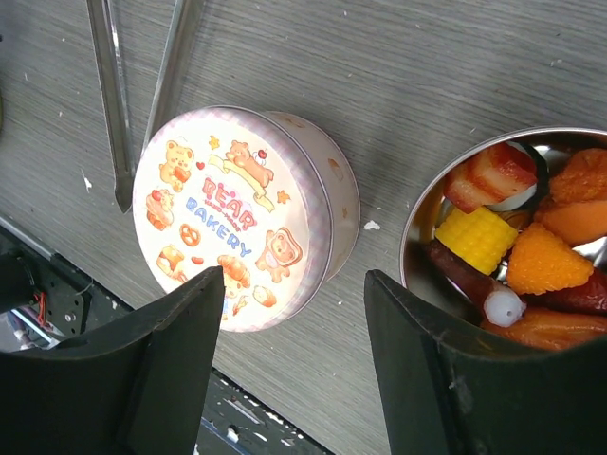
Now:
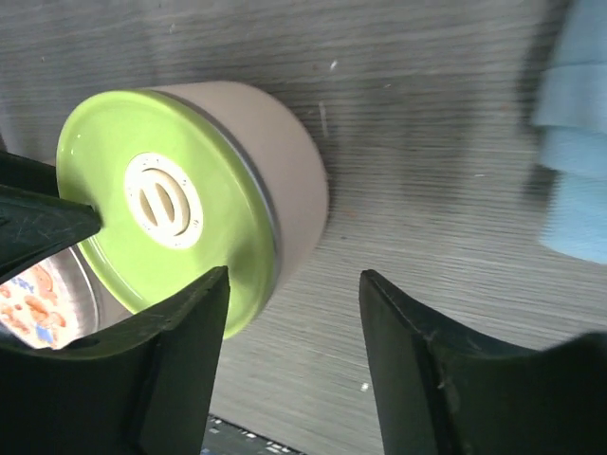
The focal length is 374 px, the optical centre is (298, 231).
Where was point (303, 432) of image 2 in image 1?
out of view
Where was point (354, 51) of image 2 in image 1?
out of view
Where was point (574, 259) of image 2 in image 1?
out of view
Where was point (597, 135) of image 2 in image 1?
out of view
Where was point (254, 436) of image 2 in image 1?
out of view
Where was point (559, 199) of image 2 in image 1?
out of view
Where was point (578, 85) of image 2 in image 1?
out of view
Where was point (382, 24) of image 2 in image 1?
out of view
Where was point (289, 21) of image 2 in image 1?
out of view
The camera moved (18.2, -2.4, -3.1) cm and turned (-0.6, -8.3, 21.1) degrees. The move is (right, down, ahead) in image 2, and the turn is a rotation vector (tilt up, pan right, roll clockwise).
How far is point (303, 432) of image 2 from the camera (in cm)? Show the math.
In image 1: out of view, so can't triangulate
Depth ≈ 29.2 cm
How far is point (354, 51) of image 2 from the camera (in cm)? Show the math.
In image 1: out of view, so can't triangulate
Depth ≈ 16.3 cm
